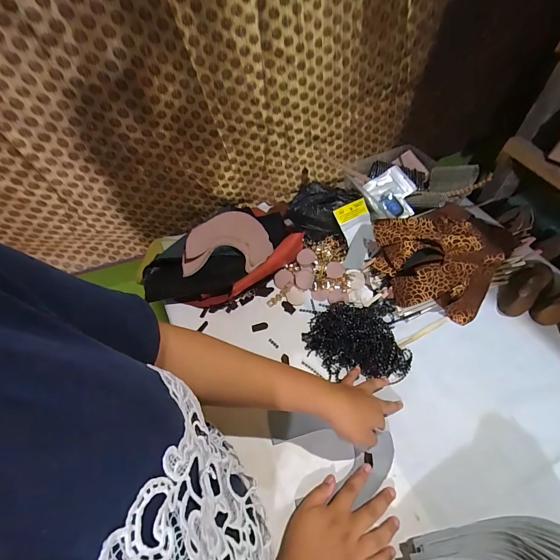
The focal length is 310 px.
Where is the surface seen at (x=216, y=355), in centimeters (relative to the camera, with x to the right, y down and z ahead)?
(-7.1, 8.4, 34.7)

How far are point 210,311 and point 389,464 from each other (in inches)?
14.22

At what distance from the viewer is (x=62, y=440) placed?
14.1 cm

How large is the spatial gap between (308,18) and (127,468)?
60.4 centimetres

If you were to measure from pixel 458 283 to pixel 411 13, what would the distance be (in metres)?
0.464

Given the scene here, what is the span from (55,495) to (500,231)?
753 millimetres

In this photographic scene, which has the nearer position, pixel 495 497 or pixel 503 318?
pixel 495 497

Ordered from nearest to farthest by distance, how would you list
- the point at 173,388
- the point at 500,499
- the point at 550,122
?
1. the point at 173,388
2. the point at 500,499
3. the point at 550,122

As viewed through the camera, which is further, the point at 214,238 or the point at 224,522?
the point at 214,238

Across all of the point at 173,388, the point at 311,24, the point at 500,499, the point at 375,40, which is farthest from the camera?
the point at 375,40

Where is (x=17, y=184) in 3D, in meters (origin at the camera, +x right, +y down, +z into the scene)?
(-0.441, -0.161, 0.521)

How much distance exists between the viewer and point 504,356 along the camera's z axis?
0.494m

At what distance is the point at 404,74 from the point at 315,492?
2.401ft

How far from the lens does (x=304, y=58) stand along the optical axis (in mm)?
514

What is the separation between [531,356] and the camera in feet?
1.610

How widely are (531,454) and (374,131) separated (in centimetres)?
63.4

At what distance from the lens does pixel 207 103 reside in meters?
0.526

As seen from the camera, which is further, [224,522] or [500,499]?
[500,499]

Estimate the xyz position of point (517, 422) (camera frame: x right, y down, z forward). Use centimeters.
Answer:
(33.4, 20.0, 43.5)

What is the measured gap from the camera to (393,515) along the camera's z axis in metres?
0.378

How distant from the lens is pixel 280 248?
0.565 meters

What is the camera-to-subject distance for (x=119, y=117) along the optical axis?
0.496m

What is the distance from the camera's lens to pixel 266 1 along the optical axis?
45.2 cm
